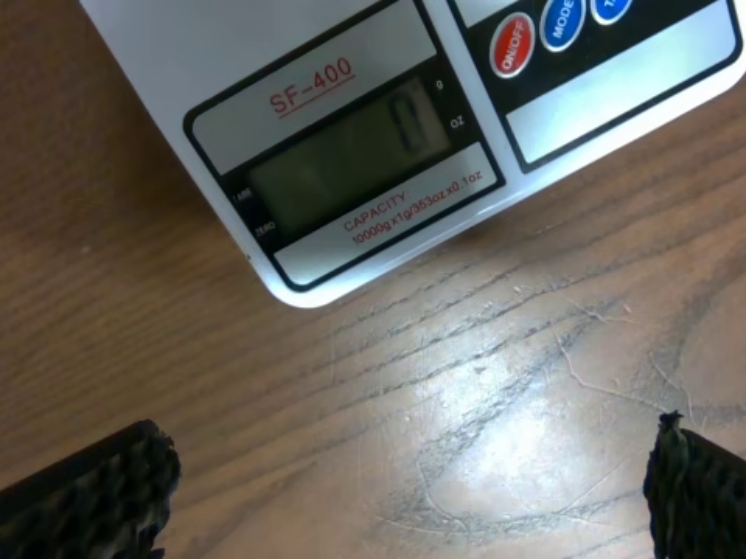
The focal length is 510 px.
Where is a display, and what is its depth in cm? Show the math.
Position in the image: (320, 177)
Edge pixels: (267, 207), (435, 113)
Apparent size = √((435 - 267)² + (207 - 113)²) = 193 px
Physical size ≈ 5.2 cm
Distance = focal length × physical size / apparent size = 510 × 5.2 / 193 = 13.7 cm
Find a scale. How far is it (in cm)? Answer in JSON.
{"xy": [369, 118], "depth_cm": 13.2}
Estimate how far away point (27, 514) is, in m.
0.06
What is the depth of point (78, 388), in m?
0.17
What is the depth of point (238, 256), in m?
0.16
